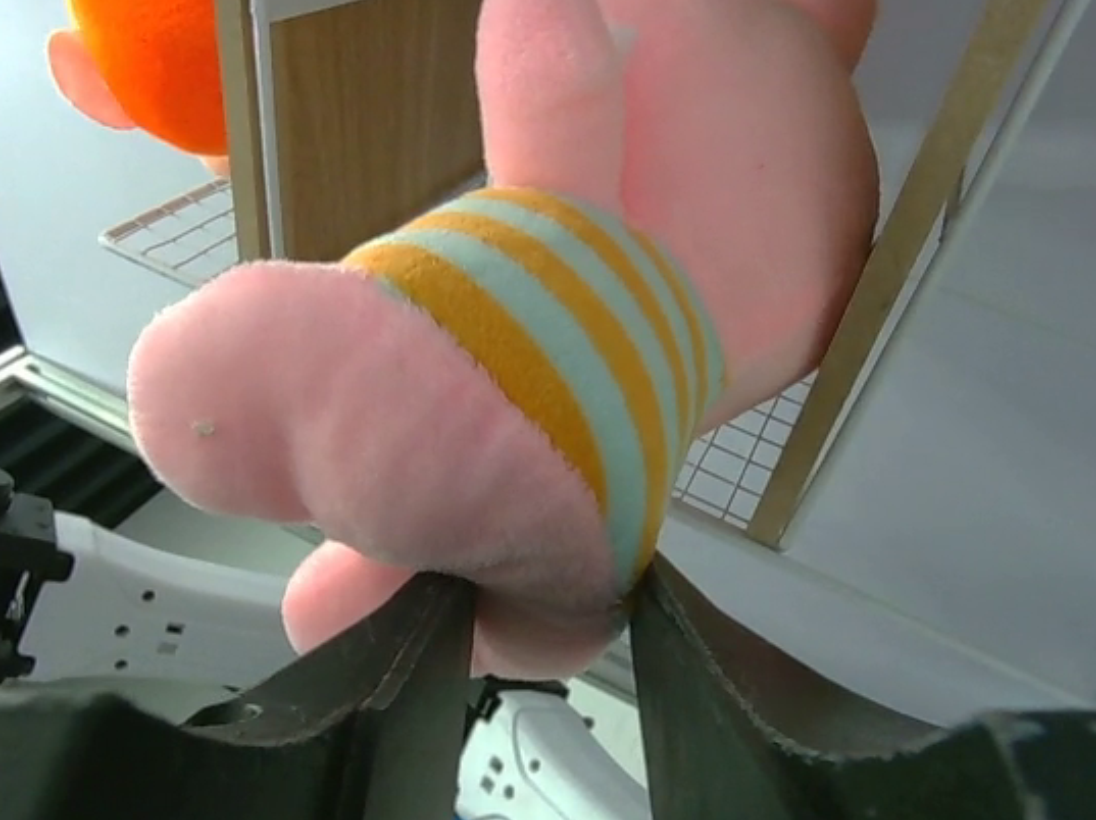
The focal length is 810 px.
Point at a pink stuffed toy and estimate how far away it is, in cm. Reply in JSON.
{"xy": [474, 396], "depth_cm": 10.6}
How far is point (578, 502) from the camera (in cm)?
11.5
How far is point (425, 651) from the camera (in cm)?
9.7
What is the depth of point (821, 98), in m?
0.156
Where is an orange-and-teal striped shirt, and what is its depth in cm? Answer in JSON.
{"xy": [592, 331], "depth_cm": 11.7}
